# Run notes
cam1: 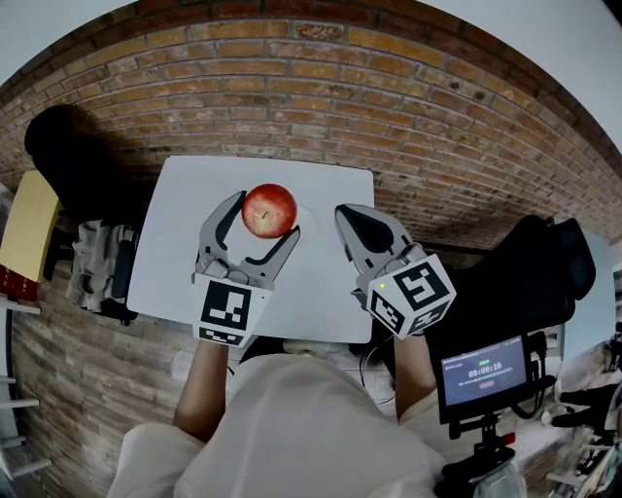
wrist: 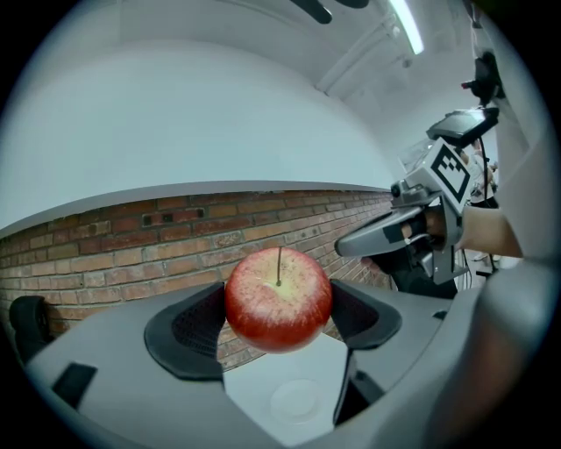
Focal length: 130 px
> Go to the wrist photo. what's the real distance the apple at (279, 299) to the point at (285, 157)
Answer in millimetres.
Approximately 565mm
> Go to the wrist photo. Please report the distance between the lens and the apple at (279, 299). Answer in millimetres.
Approximately 48mm
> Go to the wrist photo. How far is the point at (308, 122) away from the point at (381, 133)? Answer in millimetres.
Approximately 2762mm
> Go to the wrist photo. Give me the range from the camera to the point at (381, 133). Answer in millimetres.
Approximately 2113mm
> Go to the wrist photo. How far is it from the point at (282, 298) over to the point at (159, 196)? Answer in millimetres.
Approximately 480mm
